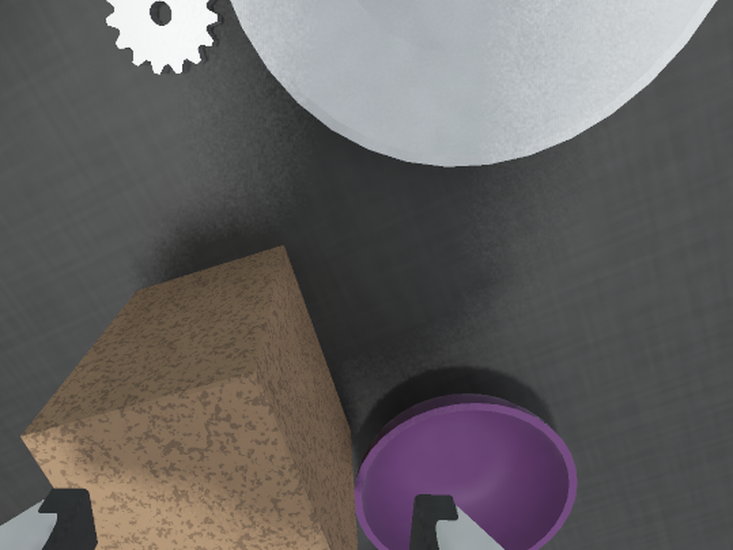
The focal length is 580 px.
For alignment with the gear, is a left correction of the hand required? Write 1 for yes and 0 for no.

1

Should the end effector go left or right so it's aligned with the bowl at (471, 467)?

right

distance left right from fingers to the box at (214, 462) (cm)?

1.4 left

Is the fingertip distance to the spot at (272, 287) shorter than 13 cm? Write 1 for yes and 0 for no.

1

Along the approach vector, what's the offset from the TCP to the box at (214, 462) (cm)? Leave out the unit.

3.7

